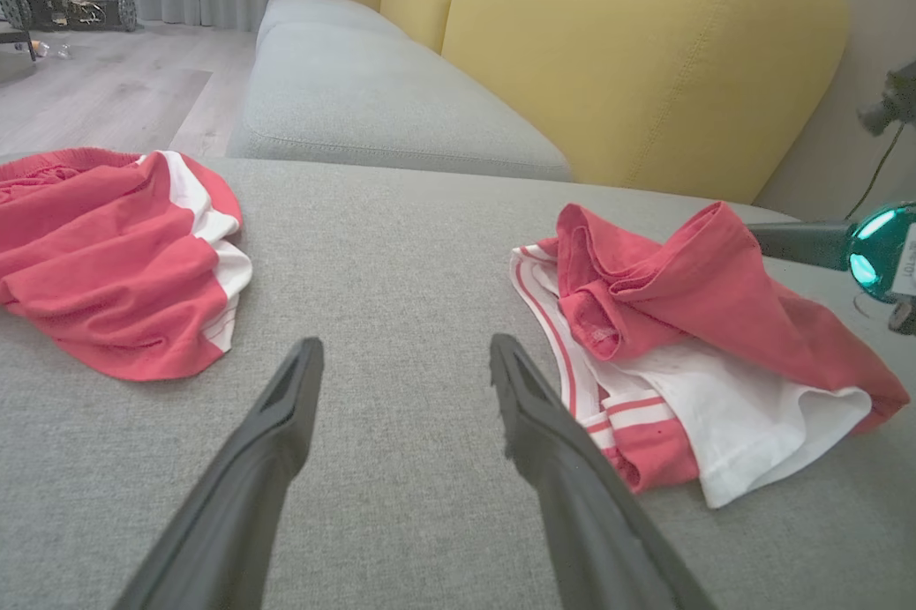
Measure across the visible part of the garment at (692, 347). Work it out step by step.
Real size ≈ 18.8 cm
Opposite edges: (572, 205), (795, 470)
Size in the image = √((795 - 572)² + (470 - 205)²) = 346 px
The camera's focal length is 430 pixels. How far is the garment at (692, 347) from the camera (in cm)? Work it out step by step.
Depth = focal length · real size / size in the image = 430 · 18.8 / 346 = 23.4 cm
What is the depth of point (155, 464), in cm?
17.4
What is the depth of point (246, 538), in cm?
6.2
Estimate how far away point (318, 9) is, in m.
1.763
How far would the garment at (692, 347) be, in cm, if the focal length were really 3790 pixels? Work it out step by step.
Depth = focal length · real size / size in the image = 3790 · 18.8 / 346 = 205.9 cm
